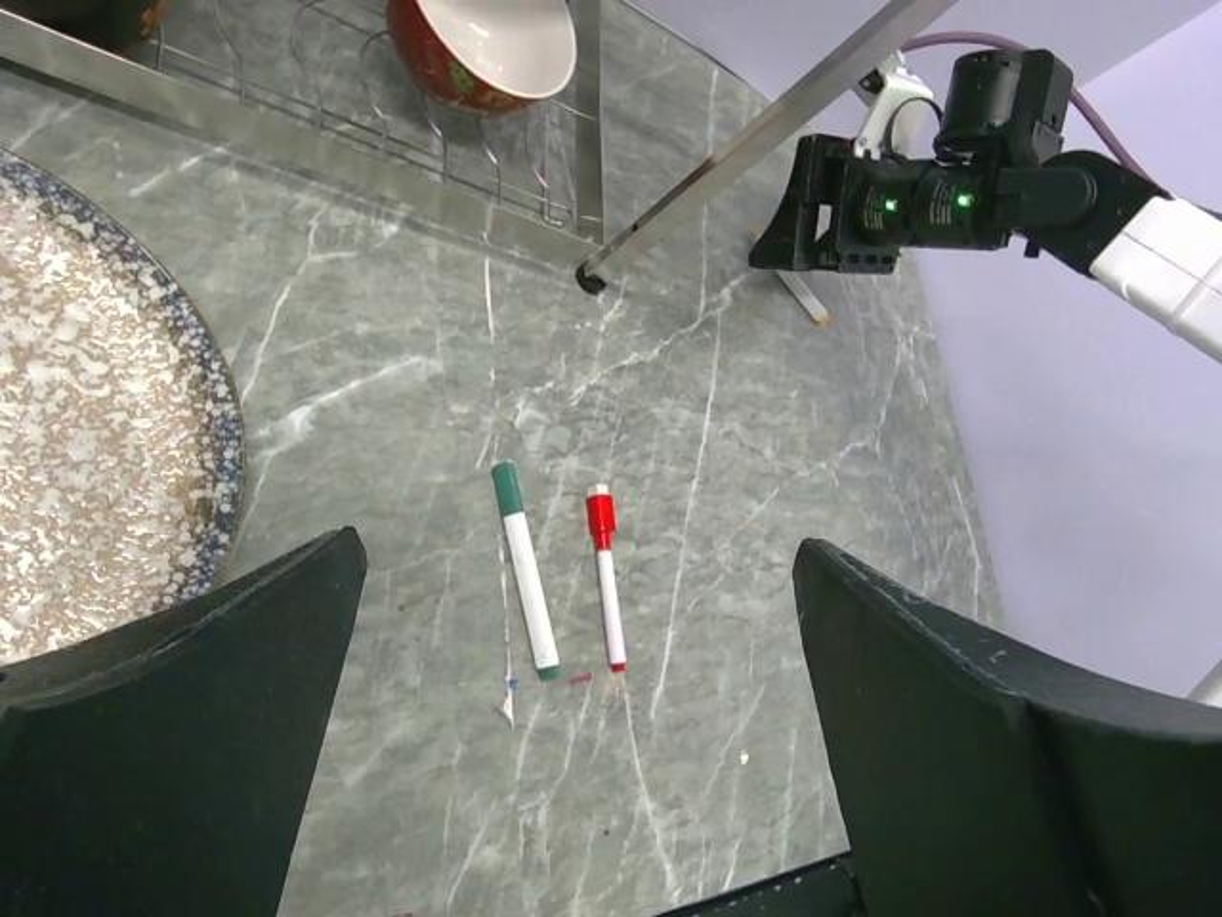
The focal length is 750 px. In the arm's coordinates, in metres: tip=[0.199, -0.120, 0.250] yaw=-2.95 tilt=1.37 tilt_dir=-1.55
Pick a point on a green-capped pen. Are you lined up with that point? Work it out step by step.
Green-capped pen: pixel (524, 597)
Spot straight below the gripper: (242, 679)
Offset right in the picture ≈ 0.134 m
Offset up in the picture ≈ 0.057 m
Picture right, in the arm's axes = (cos(yaw), sin(yaw)) = (cos(-2.95), sin(-2.95)) = (-0.982, -0.190)
Picture up, in the arm's axes = (-sin(yaw), cos(yaw)) = (0.190, -0.982)
Move = offset right × picture right + offset up × picture up = 0.134 × (-0.982, -0.190) + 0.057 × (0.190, -0.982) = (-0.121, -0.081) m
Goal = tip + move = (0.199, -0.120) + (-0.121, -0.081) = (0.078, -0.201) m
Distance to move = √((-0.121)² + (-0.081)²) = 0.146 m
Lined up (within 0.02 m)? 0.146 ≥ 0.02, so no
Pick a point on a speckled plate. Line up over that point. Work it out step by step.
Speckled plate: pixel (96, 440)
Spot straight below the gripper: (242, 679)
Offset right in the picture ≈ -0.077 m
Offset up in the picture ≈ 0.086 m
Picture right, in the arm's axes = (cos(yaw), sin(yaw)) = (cos(-2.95), sin(-2.95)) = (-0.982, -0.190)
Picture up, in the arm's axes = (-sin(yaw), cos(yaw)) = (0.190, -0.982)
Move = offset right × picture right + offset up × picture up = -0.077 × (-0.982, -0.190) + 0.086 × (0.190, -0.982) = (0.092, -0.070) m
Goal = tip + move = (0.199, -0.120) + (0.092, -0.070) = (0.291, -0.190) m
Distance to move = √(0.092² + (-0.070)²) = 0.116 m
Lined up before the move (within 0.02 m)? 0.116 ≥ 0.02, so no
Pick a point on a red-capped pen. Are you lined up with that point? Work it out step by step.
Red-capped pen: pixel (606, 602)
Spot straight below the gripper: (242, 679)
Offset right in the picture ≈ 0.192 m
Offset up in the picture ≈ 0.063 m
Picture right, in the arm's axes = (cos(yaw), sin(yaw)) = (cos(-2.95), sin(-2.95)) = (-0.982, -0.190)
Picture up, in the arm's axes = (-sin(yaw), cos(yaw)) = (0.190, -0.982)
Move = offset right × picture right + offset up × picture up = 0.192 × (-0.982, -0.190) + 0.063 × (0.190, -0.982) = (-0.177, -0.098) m
Goal = tip + move = (0.199, -0.120) + (-0.177, -0.098) = (0.022, -0.218) m
Distance to move = √((-0.177)² + (-0.098)²) = 0.202 m
Lined up (within 0.02 m)? 0.202 ≥ 0.02, so no
